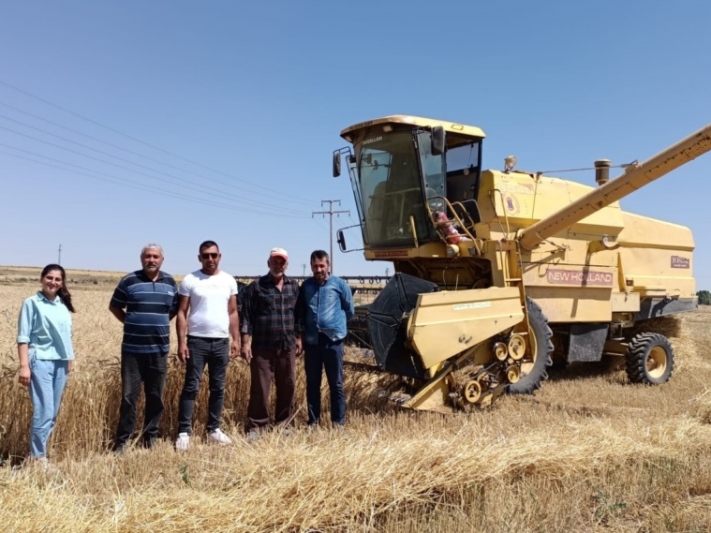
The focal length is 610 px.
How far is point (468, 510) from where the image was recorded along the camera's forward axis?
10.7 ft

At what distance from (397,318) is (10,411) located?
309cm

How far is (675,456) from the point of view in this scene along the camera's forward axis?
13.2ft

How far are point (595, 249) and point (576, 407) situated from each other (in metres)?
2.34

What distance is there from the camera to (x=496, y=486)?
3419 mm

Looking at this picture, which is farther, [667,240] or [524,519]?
[667,240]

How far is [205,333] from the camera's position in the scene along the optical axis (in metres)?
4.45

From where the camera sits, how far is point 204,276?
14.9 ft

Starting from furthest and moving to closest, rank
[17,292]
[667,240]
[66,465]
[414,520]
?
[17,292]
[667,240]
[66,465]
[414,520]

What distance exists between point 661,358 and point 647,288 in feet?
3.30

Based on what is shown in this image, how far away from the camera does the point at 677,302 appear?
938cm

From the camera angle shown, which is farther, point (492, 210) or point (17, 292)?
point (17, 292)

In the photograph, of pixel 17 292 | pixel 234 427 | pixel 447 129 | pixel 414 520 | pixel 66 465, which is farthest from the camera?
pixel 17 292

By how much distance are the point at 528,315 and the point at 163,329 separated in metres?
3.68

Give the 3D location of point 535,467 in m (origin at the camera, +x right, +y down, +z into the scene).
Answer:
(1.08, 1.21, 3.66)

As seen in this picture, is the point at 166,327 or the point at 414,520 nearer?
the point at 414,520

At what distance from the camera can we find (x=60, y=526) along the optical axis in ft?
8.06

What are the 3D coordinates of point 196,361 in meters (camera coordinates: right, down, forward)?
(-1.17, 0.69, 4.46)

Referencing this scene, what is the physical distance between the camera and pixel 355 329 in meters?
6.70

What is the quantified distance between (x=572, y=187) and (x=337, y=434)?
17.1 ft

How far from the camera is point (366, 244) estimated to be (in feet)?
24.7

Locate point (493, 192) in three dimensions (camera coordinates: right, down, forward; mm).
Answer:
(1550, -832, 6903)

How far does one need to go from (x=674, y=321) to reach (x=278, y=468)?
875cm
